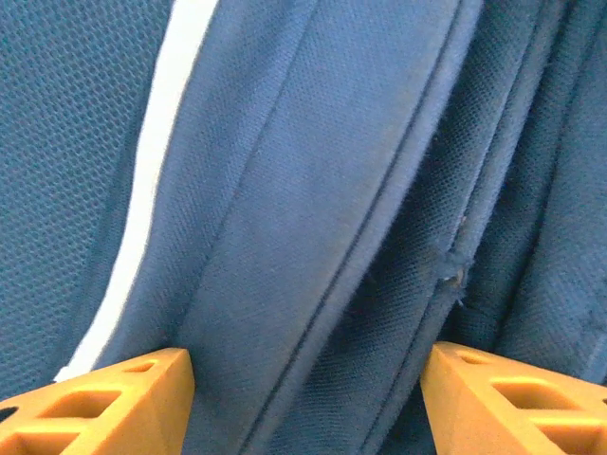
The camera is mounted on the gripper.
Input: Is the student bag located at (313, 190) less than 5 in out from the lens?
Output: Yes
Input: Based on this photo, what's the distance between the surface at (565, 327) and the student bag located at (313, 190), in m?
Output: Approx. 0.059 m
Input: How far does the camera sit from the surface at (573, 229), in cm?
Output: Approx. 7.4 cm
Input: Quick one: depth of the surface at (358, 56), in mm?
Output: Approx. 77 mm
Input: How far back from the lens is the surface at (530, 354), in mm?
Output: Approx. 79 mm
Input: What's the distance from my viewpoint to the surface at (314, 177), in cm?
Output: Approx. 8.2 cm
